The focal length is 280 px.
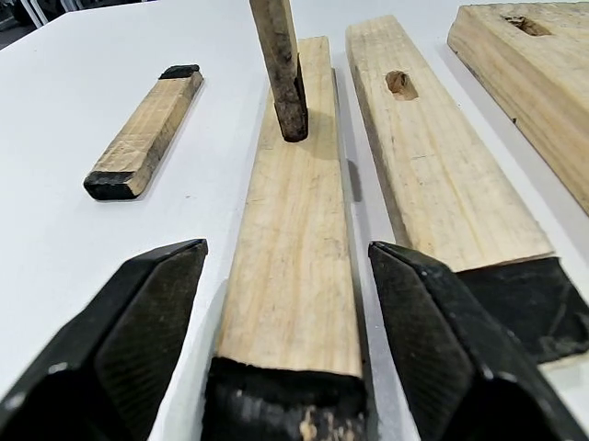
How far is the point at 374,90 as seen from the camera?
14.2cm

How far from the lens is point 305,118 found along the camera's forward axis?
117mm

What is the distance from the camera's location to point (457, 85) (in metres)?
0.171

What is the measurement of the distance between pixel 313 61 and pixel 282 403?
0.178m

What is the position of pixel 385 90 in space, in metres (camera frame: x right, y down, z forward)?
(0.046, -0.073, 0.141)

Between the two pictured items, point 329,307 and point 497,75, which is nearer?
point 329,307

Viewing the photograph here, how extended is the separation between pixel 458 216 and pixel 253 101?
154mm

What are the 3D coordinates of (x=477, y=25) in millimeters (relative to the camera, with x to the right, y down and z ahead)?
(114, -132, 173)

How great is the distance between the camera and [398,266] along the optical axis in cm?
7.6

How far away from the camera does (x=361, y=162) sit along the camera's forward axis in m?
0.140

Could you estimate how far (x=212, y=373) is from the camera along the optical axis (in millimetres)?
69

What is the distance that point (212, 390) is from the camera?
6.8cm

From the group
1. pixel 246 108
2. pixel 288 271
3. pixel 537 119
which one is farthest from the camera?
pixel 246 108

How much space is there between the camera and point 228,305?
8.1 centimetres

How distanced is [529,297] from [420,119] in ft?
0.275

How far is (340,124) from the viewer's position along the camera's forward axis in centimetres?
16.1

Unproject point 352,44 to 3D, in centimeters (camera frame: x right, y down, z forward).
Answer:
(3.8, -12.4, 18.2)

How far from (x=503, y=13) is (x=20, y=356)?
0.307 m

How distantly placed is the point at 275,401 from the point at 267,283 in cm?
3.1

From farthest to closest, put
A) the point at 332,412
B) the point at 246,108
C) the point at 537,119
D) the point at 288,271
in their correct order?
the point at 246,108 > the point at 537,119 > the point at 288,271 > the point at 332,412

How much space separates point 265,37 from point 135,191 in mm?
93

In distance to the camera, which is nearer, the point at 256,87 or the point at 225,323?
the point at 225,323

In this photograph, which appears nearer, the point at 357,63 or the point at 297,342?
the point at 297,342
